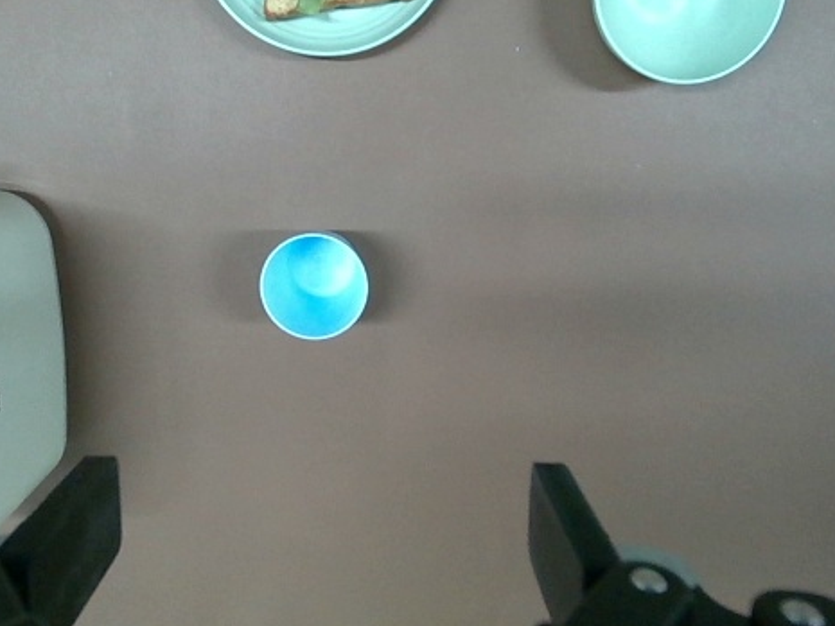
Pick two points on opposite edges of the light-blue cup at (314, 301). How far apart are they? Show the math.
Actual size ~ 8.6 cm
Edge pixels: (314, 234), (314, 339)
Apparent size = 339 - 234 = 105 px
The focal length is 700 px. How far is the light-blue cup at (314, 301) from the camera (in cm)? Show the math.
Distance = focal length * actual size / apparent size = 700 * 8.6 / 105 = 57.3 cm
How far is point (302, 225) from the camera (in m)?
0.57
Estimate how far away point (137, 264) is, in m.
0.58
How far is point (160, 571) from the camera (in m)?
0.62
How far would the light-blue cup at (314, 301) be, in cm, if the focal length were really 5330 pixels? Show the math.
Distance = focal length * actual size / apparent size = 5330 * 8.6 / 105 = 436.6 cm
